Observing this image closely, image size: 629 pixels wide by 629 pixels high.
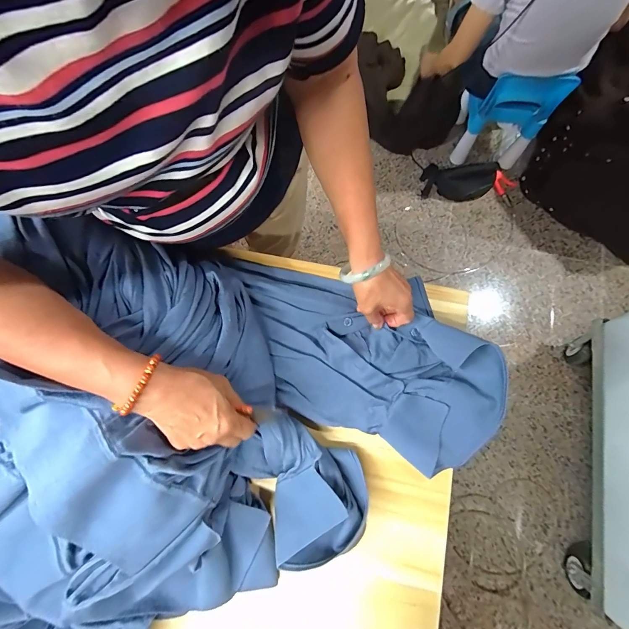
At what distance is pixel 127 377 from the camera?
29.9 centimetres

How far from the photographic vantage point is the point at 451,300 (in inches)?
19.91

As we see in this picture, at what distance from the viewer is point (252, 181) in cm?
37.6

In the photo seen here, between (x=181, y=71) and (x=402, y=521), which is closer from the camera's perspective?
(x=181, y=71)

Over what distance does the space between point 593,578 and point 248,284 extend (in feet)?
4.033

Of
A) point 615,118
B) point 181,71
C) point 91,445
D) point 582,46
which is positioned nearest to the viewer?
point 181,71

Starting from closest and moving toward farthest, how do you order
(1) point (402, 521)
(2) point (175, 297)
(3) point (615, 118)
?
(2) point (175, 297)
(1) point (402, 521)
(3) point (615, 118)

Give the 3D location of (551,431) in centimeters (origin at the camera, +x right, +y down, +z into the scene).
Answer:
(82.4, 40.4, 112.3)

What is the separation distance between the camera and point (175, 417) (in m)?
0.326

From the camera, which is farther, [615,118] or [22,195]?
[615,118]

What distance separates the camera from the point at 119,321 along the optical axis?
14.08 inches

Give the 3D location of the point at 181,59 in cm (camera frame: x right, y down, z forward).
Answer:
(-8.3, -15.8, 20.1)

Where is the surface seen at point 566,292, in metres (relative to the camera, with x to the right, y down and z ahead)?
(0.963, -0.083, 1.239)

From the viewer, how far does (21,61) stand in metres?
0.161

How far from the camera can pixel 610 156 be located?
1.037 metres

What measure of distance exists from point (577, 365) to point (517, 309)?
273 mm

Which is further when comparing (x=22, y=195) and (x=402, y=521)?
(x=402, y=521)

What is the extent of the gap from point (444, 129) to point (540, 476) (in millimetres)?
1326

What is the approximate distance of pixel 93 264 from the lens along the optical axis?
1.235 ft

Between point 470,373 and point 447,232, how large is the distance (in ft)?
3.225

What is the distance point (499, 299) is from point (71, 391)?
132.4 cm

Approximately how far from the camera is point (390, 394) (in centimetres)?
44.9

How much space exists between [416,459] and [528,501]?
95.1 centimetres
